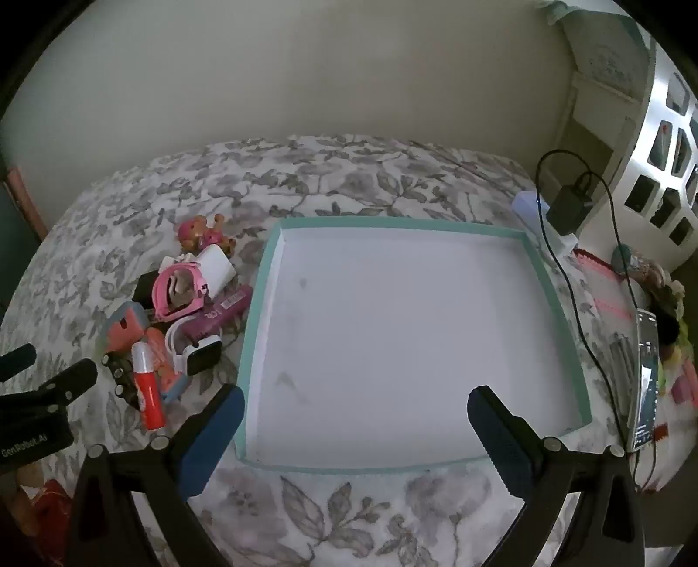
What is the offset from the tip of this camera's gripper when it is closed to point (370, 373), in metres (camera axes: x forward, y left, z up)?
(0.082, -0.012, -0.017)

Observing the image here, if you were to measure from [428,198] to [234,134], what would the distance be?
47.8 cm

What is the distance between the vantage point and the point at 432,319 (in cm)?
23.8

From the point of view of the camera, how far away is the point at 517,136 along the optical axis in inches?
17.02

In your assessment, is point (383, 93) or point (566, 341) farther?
point (383, 93)

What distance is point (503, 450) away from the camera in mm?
69

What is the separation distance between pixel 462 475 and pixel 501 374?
95 millimetres

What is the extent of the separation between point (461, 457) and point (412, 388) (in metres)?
0.070

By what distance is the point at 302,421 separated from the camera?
7.49 inches

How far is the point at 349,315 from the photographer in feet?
0.787

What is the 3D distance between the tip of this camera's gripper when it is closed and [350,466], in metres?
0.091

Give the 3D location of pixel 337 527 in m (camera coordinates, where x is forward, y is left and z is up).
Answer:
(0.146, 0.011, -0.160)

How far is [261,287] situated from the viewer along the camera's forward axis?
0.745 ft

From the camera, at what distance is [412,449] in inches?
7.04

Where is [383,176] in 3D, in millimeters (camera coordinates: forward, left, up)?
(351, -43, 188)

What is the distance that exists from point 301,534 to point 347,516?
1.49 inches

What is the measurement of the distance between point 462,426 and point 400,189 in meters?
0.306

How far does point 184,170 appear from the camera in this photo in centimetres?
41.5

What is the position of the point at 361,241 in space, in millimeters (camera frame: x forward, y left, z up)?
(288, -9, 72)

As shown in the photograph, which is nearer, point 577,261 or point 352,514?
point 352,514

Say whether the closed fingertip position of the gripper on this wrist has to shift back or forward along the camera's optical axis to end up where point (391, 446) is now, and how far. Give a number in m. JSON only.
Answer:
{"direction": "forward", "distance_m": 0.052}

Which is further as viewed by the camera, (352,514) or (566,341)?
(566,341)

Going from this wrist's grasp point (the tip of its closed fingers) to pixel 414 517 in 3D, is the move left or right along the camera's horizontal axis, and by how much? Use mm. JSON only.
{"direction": "right", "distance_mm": 44}

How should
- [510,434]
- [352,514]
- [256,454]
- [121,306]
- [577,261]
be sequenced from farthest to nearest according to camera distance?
[577,261], [121,306], [256,454], [352,514], [510,434]

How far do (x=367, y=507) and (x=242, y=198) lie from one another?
373 millimetres

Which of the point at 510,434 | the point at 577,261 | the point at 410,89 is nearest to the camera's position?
the point at 510,434

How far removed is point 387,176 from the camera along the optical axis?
1.152ft
